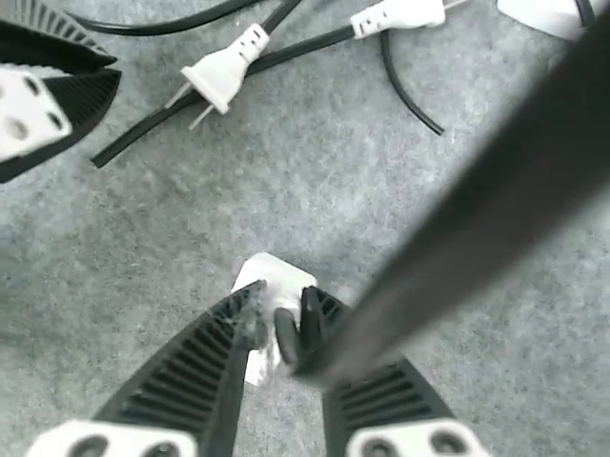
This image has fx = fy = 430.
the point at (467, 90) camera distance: 20.2cm
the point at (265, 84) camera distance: 20.5cm
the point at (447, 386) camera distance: 19.8cm
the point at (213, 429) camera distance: 8.1cm
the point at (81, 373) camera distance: 19.0cm
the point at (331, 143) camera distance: 20.2cm
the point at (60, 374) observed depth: 19.1cm
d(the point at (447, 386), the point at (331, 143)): 12.4cm
